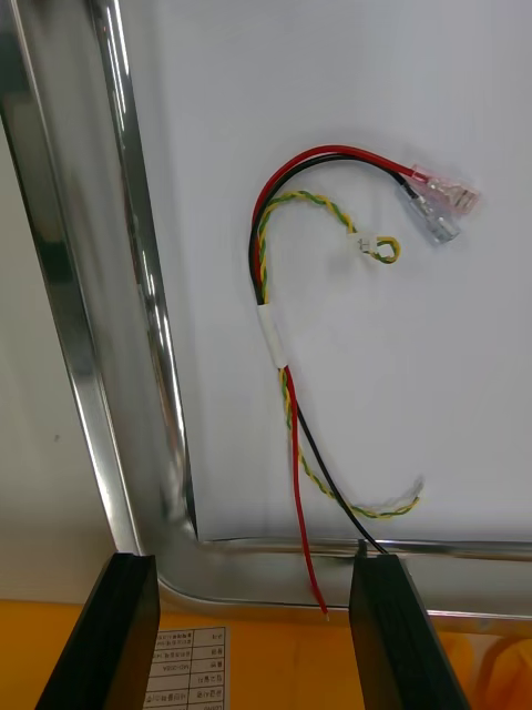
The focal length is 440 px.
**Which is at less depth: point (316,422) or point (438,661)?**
point (438,661)

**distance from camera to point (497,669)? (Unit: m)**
0.208

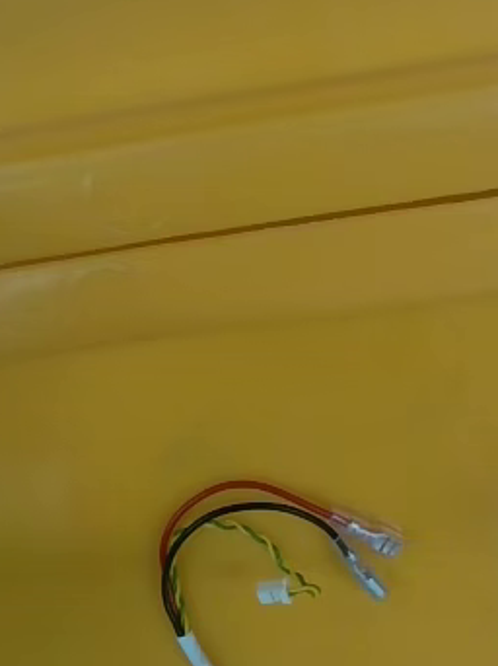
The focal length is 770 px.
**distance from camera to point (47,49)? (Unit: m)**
0.176

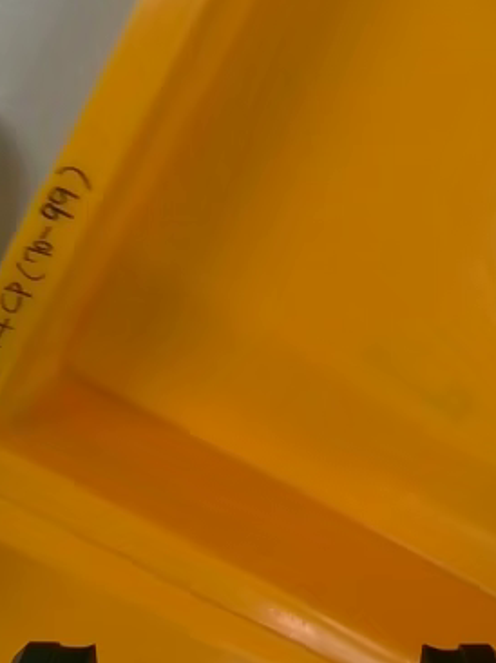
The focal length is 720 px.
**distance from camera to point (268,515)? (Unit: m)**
0.271

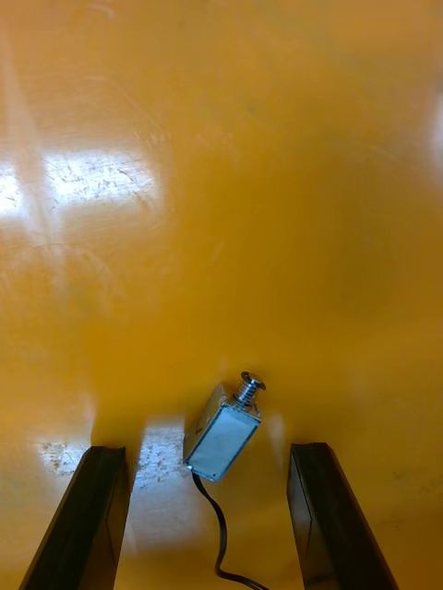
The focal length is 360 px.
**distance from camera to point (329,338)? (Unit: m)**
0.094

